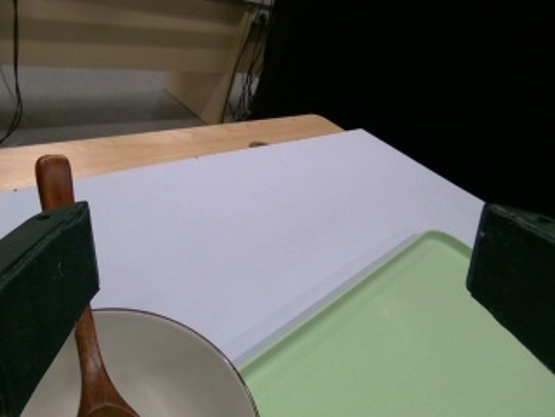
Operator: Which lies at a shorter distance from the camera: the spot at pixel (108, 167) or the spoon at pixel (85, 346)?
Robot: the spoon at pixel (85, 346)
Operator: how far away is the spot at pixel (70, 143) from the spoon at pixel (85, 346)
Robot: 0.334 m
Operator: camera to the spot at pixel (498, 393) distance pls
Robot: 0.313 m
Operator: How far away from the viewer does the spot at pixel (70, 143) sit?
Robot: 0.422 m
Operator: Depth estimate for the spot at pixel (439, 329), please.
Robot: 0.350 m
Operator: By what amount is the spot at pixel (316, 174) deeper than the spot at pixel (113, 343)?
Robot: 0.345 m
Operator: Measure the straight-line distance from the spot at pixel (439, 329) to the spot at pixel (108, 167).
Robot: 0.376 m
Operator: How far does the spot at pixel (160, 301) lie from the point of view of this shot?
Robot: 0.272 m
